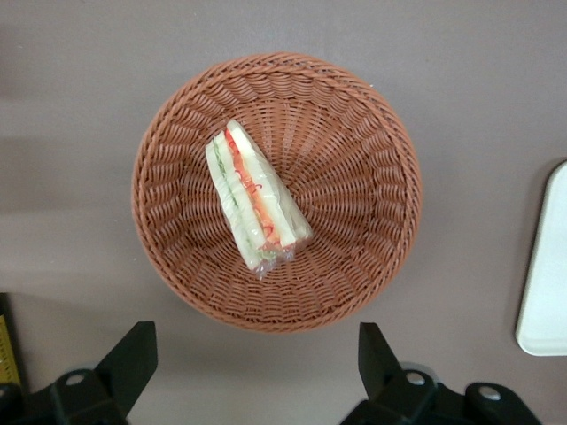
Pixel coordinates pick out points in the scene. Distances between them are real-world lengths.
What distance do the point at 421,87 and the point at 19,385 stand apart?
624 mm

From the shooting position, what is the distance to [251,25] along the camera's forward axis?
345 millimetres

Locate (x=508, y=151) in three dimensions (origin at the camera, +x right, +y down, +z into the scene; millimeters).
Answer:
(251, -74, 384)

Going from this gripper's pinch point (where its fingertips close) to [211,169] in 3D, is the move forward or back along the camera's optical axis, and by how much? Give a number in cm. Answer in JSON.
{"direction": "forward", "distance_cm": 17.4}

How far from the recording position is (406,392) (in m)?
0.10

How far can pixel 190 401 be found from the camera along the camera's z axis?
0.49 meters

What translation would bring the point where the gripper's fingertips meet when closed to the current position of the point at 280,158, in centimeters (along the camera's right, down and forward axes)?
(0.6, -11.5, 20.6)

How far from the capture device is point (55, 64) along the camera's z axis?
355mm

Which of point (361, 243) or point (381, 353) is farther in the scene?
point (361, 243)

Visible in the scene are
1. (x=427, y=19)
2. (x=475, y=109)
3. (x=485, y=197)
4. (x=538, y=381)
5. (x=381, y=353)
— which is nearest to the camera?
(x=381, y=353)

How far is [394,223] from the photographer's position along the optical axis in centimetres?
36.4

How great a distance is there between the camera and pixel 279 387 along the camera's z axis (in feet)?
1.58

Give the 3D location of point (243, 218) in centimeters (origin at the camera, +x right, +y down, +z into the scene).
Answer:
(-3.6, 0.1, 29.4)

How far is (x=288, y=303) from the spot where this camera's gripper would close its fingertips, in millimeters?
250

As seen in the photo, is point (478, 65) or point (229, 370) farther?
point (229, 370)

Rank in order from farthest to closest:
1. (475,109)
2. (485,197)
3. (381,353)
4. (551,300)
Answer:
(551,300), (485,197), (475,109), (381,353)

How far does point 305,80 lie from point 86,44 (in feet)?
0.76

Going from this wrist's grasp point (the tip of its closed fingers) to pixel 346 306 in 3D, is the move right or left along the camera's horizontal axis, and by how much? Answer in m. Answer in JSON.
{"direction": "right", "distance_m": 0.079}

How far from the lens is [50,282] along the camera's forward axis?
17.01 inches

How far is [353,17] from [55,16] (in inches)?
11.73

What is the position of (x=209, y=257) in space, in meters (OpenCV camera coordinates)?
(-0.092, 0.048, 0.413)

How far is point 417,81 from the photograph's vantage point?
361mm

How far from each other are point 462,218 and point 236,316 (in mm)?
290

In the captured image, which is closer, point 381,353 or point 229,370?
point 381,353

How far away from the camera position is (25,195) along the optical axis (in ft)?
1.30

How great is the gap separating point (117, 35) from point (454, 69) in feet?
1.15

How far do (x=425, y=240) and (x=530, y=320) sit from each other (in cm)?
19.0
